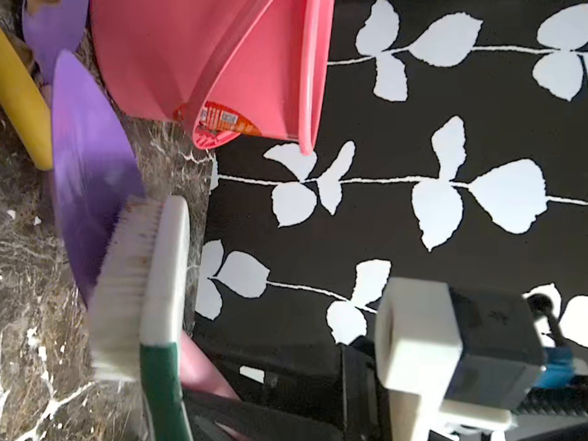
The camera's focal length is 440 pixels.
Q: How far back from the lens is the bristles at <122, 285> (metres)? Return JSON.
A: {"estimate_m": 0.127}
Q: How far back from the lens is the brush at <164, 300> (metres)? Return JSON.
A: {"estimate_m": 0.121}
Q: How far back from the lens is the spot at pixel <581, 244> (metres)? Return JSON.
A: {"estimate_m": 0.786}
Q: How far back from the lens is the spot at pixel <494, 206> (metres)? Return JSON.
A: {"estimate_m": 0.799}
